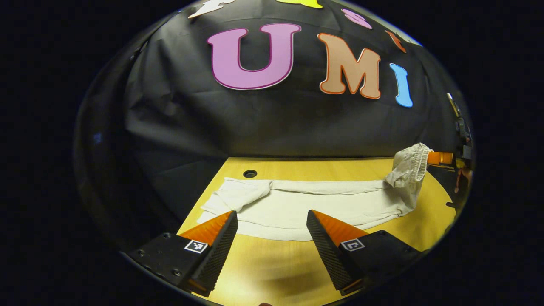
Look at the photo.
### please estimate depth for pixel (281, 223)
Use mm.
305 mm.

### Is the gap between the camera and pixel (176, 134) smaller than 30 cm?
No.

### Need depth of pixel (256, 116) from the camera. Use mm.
474 mm.

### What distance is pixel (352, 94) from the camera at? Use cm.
40.6 cm.

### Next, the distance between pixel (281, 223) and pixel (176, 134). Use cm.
56.0 cm.

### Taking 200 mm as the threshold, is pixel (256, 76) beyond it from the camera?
Yes.

